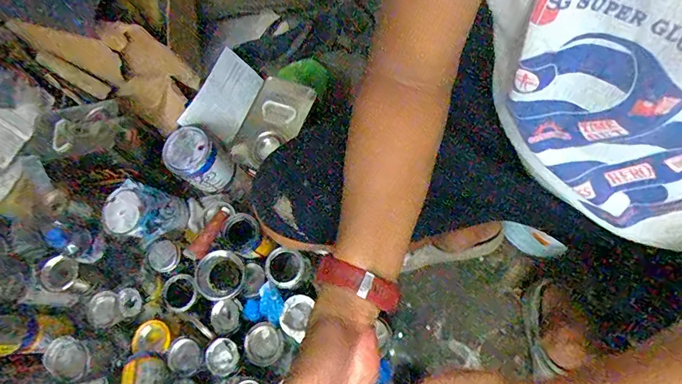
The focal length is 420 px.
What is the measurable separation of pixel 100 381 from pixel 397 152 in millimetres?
733

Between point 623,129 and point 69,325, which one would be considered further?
point 69,325

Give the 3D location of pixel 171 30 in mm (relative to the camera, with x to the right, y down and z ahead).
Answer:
(-309, -294, 762)

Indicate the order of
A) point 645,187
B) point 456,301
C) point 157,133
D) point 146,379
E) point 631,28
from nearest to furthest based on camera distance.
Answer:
point 631,28
point 645,187
point 146,379
point 456,301
point 157,133

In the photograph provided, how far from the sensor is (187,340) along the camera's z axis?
0.804 m

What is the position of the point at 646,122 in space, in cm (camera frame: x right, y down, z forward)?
(20.9, -4.7, 28.6)

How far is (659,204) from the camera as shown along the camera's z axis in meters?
0.354

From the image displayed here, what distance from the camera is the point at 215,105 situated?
2.985 feet

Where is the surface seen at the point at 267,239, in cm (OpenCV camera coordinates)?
(-14.4, 9.3, 81.9)

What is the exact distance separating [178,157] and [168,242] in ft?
0.564

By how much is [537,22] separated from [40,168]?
832 millimetres

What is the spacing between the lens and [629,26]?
24.9 cm

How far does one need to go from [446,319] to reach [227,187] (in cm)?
54.3

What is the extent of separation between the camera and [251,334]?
776mm

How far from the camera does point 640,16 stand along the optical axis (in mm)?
239

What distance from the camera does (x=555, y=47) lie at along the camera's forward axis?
0.287 m

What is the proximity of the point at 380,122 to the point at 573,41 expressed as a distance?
16.7cm

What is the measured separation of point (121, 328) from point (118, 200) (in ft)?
0.813

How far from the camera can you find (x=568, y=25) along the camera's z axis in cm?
27.2

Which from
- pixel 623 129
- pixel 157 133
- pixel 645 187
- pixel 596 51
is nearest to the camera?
pixel 596 51

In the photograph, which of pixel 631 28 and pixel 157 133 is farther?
pixel 157 133

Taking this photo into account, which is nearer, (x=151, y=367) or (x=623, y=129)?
(x=623, y=129)

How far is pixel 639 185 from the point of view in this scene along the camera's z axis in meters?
0.356
